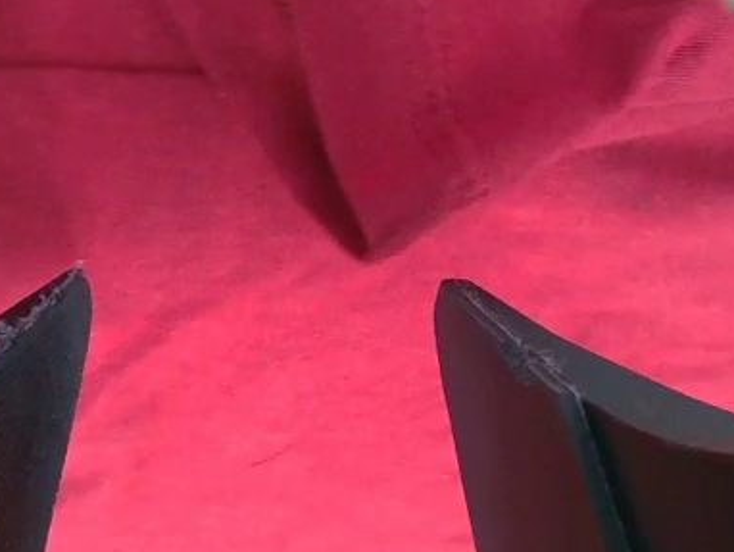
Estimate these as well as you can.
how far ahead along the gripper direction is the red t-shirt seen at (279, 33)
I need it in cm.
Estimated 3.3 cm.
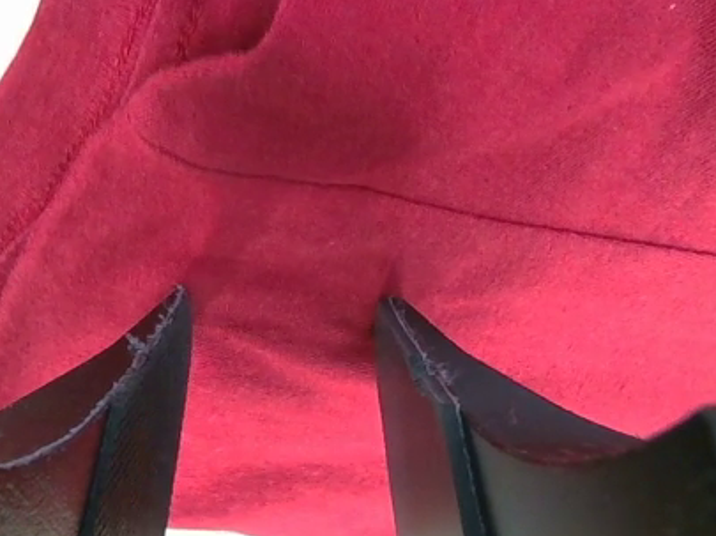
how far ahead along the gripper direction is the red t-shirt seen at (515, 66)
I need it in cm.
Estimated 2.1 cm.
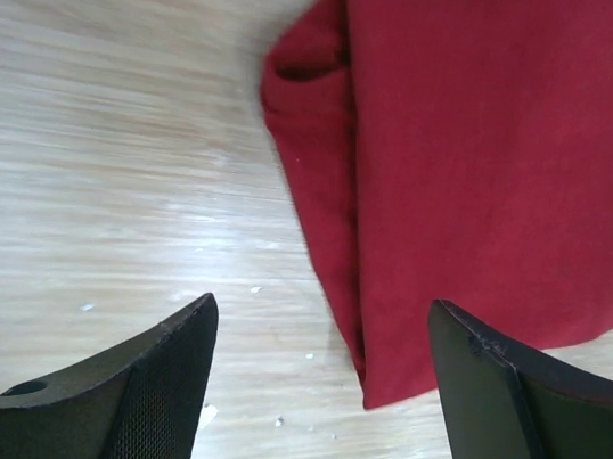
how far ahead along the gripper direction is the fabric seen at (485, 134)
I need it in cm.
Estimated 10.6 cm.
